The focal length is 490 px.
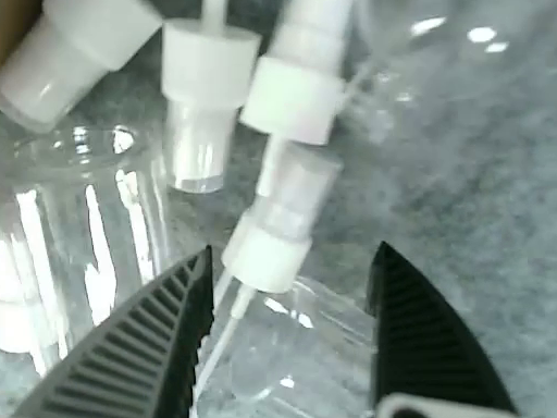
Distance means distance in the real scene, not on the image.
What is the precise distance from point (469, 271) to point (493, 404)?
89 mm

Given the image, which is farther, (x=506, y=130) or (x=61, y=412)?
(x=506, y=130)

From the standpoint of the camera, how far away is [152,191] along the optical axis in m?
0.153

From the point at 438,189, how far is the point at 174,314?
8.9 cm

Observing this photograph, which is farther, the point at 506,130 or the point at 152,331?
the point at 506,130

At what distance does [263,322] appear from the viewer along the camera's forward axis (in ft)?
0.571

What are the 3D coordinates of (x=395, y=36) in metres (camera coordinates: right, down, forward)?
(0.031, -0.045, 0.129)

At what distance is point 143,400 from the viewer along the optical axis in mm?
85

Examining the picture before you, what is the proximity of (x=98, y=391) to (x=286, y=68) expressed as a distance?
87 millimetres

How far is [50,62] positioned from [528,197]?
142 millimetres

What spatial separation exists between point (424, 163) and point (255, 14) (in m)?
0.065

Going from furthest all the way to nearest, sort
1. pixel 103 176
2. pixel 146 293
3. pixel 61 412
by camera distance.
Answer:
1. pixel 103 176
2. pixel 146 293
3. pixel 61 412

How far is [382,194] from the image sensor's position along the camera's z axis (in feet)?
0.494

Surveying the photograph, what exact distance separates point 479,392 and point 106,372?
6.6cm

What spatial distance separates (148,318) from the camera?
105mm

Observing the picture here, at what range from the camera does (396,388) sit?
86mm

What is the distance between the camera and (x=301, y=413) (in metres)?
0.195

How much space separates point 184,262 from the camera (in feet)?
0.415

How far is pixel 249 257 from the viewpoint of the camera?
0.144 m

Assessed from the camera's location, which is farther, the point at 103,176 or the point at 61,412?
the point at 103,176

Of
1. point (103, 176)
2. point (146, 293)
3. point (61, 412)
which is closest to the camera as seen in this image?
point (61, 412)

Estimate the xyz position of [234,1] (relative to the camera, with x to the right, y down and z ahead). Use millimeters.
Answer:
(-12, -56, 132)

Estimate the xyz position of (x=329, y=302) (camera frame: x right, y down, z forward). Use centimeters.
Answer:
(1.7, 3.2, 17.0)
